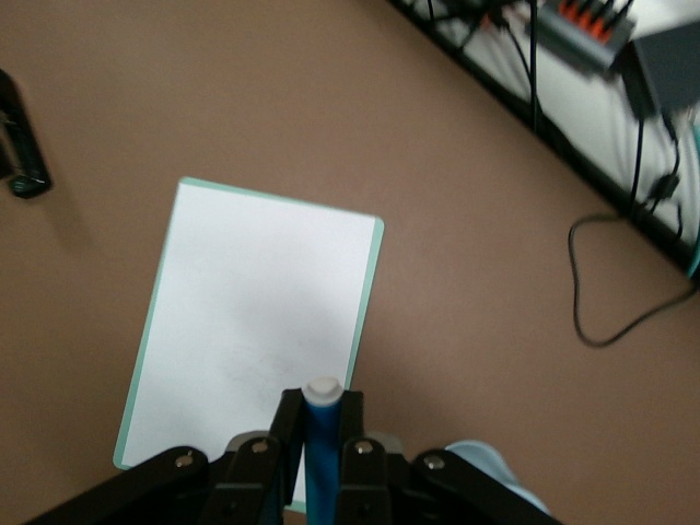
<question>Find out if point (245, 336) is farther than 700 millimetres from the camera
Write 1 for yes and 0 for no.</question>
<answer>0</answer>
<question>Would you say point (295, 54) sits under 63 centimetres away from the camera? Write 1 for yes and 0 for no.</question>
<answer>1</answer>
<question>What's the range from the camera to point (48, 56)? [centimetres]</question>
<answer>About 46.2 centimetres from the camera.</answer>
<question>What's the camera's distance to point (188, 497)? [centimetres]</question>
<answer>10.4 centimetres, roughly.</answer>
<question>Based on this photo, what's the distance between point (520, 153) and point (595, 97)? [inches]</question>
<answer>Looks like 4.2 inches.</answer>
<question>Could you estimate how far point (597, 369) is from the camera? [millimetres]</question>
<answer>It's roughly 428 millimetres from the lens.</answer>
